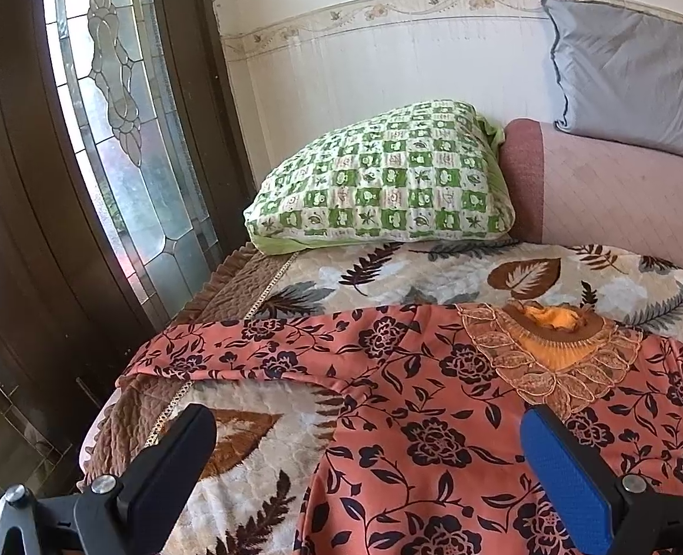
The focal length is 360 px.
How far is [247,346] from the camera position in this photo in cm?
51.3

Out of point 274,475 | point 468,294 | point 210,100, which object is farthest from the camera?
point 210,100

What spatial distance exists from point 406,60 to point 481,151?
1.603 ft

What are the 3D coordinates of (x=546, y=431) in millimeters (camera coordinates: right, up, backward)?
(61, -45, -89)

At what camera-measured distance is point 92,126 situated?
2.373ft

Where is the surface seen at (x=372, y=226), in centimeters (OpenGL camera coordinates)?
(5.4, 9.2, -64.4)

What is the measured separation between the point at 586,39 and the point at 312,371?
0.939m

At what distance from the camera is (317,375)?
0.423 meters

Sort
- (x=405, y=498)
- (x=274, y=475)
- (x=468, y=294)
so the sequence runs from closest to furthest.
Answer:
1. (x=405, y=498)
2. (x=274, y=475)
3. (x=468, y=294)

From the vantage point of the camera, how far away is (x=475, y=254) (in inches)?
23.91

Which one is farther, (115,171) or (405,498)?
(115,171)

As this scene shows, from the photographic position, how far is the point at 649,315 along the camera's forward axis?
38.0cm

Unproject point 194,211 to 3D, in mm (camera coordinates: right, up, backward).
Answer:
(-462, 210, -1069)

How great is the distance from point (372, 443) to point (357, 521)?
8.0 cm

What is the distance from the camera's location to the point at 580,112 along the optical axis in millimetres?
649

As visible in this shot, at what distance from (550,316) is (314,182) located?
0.472m

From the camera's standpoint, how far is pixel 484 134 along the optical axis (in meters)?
0.777

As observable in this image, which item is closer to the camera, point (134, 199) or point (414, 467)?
point (414, 467)

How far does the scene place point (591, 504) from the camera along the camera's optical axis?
5.8cm

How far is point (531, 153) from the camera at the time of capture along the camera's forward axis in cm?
69.2

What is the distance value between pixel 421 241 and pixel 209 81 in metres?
0.913

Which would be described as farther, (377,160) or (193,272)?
(193,272)

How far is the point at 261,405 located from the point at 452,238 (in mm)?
428
